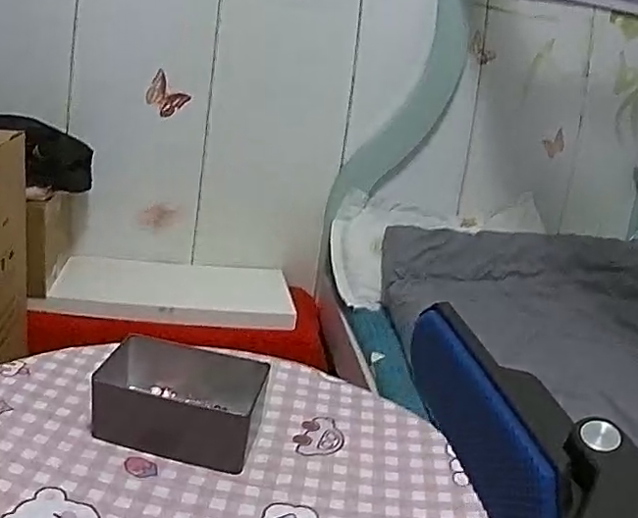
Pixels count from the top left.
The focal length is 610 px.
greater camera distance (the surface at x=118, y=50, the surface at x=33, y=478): the surface at x=118, y=50
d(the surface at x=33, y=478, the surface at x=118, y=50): 1.35m
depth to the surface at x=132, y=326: 1.44m
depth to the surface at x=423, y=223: 1.78m
